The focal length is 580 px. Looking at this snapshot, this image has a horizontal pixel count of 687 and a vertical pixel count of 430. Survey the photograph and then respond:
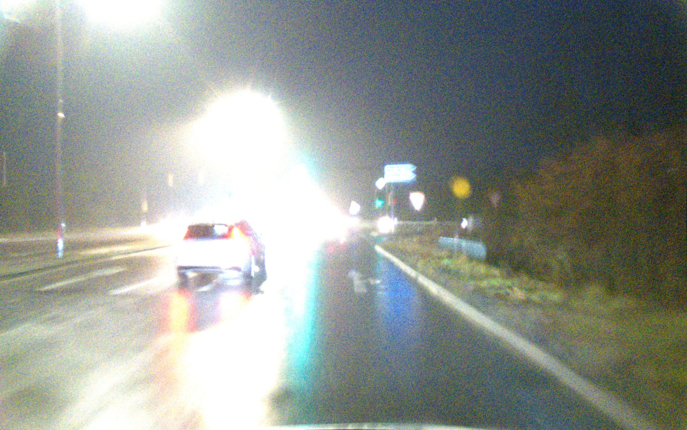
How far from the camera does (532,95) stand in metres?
37.6

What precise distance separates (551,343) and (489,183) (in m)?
31.0

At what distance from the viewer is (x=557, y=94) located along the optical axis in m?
36.5

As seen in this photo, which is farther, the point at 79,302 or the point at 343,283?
the point at 343,283

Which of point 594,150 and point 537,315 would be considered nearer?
point 537,315

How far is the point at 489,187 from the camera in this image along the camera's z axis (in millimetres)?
36581

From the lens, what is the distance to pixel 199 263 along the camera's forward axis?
40.8ft

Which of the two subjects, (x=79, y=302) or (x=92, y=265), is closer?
(x=79, y=302)

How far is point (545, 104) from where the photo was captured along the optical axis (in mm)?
37393

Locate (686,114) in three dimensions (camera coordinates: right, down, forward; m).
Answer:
(7.02, -1.93, 12.00)

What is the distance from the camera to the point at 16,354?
6426 mm

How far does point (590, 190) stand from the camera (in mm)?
12385

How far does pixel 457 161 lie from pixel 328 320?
40.9 meters

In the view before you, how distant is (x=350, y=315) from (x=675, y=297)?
5.32 metres

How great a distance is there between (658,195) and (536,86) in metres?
27.6

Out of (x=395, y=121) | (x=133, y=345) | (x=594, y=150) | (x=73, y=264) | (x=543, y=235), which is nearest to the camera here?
(x=133, y=345)

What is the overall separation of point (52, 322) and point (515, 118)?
118ft

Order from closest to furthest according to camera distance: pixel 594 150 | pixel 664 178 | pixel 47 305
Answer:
pixel 47 305
pixel 664 178
pixel 594 150

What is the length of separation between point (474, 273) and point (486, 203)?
1223 inches

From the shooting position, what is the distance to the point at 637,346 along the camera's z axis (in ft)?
19.4

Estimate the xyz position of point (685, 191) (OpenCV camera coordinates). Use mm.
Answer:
(6223, -356, 10696)

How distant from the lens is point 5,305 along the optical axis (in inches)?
393

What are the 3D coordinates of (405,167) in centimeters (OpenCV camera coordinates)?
(480, -355, 4868)
